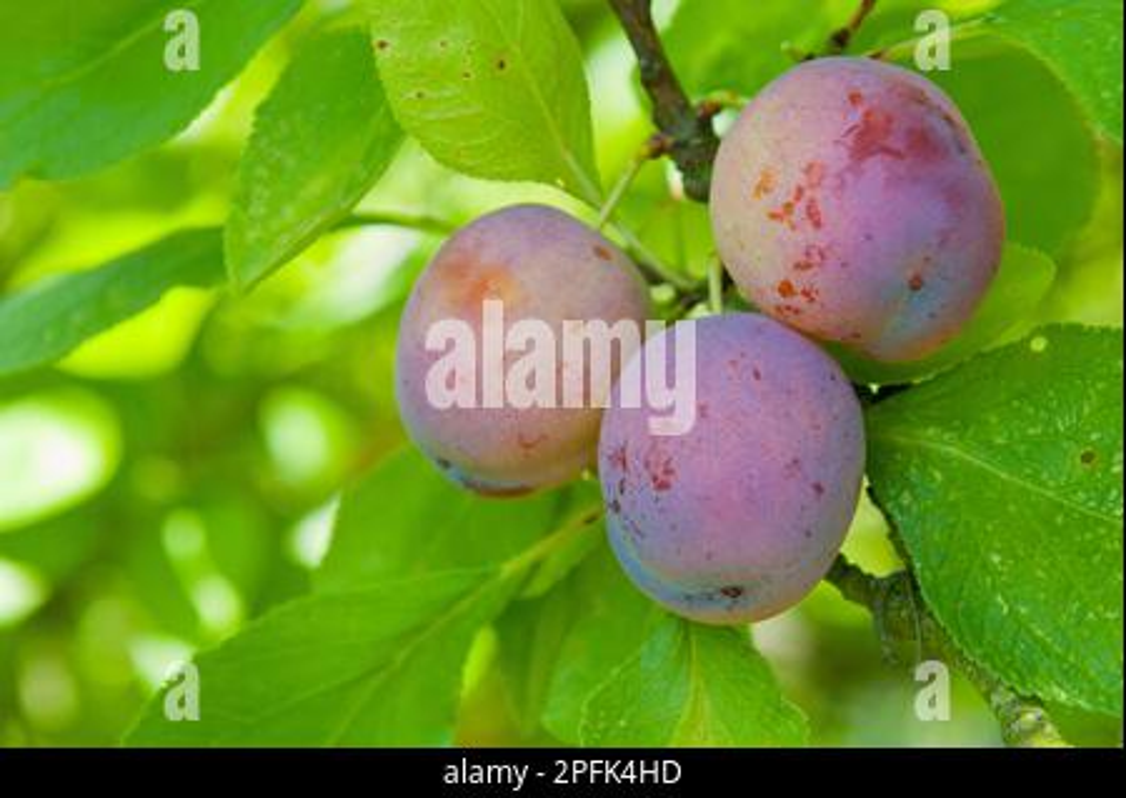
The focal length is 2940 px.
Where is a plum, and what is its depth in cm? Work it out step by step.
Location: (736, 474)
Endpoints: (681, 614), (791, 331)
Size in pixels = sqrt((791 - 681)^2 + (614 - 331)^2) = 304 px
Actual size ≈ 4.4 cm
Depth = focal length * actual size / size in pixels = 2940 * 4.4 / 304 = 42.6 cm
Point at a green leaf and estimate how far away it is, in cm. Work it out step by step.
Location: (341, 669)
Endpoints: (126, 739), (501, 604)
Size in pixels = sqrt((501 - 126)^2 + (739 - 604)^2) = 399 px
Actual size ≈ 6.8 cm
Depth = focal length * actual size / size in pixels = 2940 * 6.8 / 399 = 50.1 cm
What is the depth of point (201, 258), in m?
0.53
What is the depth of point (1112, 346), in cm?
44.4
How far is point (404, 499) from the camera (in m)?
0.56
